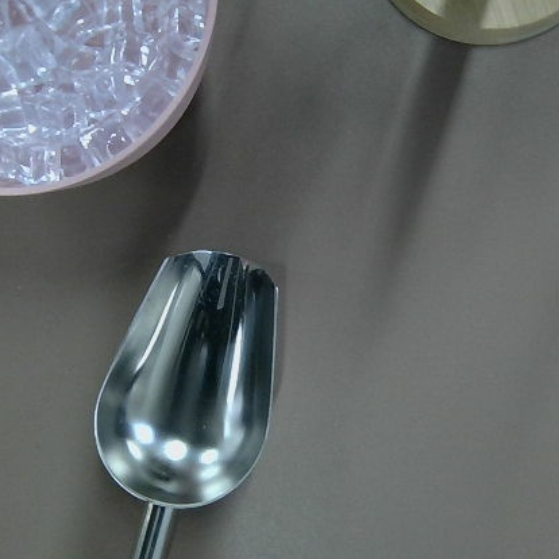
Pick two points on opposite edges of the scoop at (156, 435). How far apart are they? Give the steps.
Physical span ≈ 9.5 cm
Opposite edges: (95, 425), (260, 454)
Apparent span = √((260 − 95)² + (454 − 425)²) = 168 px
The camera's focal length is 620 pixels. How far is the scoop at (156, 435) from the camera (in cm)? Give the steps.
Depth = focal length × physical span ÷ apparent span = 620 × 9.5 ÷ 168 = 35.1 cm
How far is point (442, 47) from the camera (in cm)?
38.1
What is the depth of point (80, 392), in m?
0.395
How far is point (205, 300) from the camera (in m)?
0.368
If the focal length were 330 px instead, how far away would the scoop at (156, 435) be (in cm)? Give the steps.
Depth = focal length × physical span ÷ apparent span = 330 × 9.5 ÷ 168 = 18.7 cm
